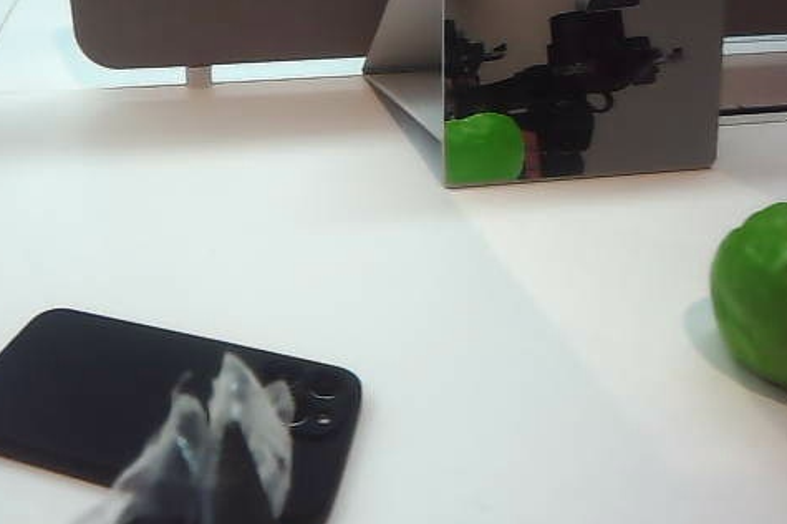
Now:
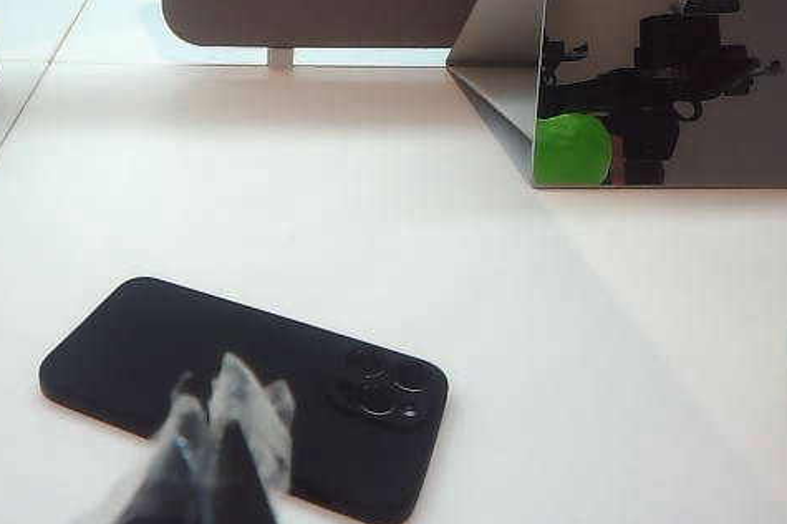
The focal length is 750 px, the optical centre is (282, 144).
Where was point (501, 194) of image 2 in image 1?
[416, 197]
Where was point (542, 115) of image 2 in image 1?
[456, 116]
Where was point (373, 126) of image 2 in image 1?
[292, 139]
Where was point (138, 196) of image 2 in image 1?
[54, 226]
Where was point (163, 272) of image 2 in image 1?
[77, 302]
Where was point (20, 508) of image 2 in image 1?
out of view
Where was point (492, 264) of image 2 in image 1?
[408, 266]
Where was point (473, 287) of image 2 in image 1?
[389, 291]
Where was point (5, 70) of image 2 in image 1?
out of view
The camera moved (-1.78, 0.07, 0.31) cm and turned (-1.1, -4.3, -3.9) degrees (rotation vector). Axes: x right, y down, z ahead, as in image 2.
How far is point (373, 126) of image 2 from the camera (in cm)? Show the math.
In image 1: (292, 139)
Lens distortion: small
Corrected for the turn = (292, 139) rotated by (1.1, 4.3, 3.9) degrees = (349, 127)
Parallax in x = 349 − 373 = -24 px
Pixels from centre = 349 − 282 = 67 px
Depth = (focal length × move right − pixels from centre × move ahead) / parallax = (750 × (-1.78) − 67 × 0.31) / (-24) = (-1335 − 20.77) / (-24) = -1355.77 / (-24) = 56.5 cm
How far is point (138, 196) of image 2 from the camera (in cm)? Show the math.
In image 1: (54, 226)
Lens distortion: small
Corrected for the turn = (54, 226) rotated by (1.1, 4.3, 3.9) degrees = (110, 197)
Parallax in x = 110 − 138 = -28 px
Pixels from centre = 110 − 282 = -172 px
Depth = (focal length × move right − pixels from centre × move ahead) / parallax = (750 × (-1.78) − (-172) × 0.31) / (-28) = (-1335 − (-53.32)) / (-28) = -1281.68 / (-28) = 45.8 cm
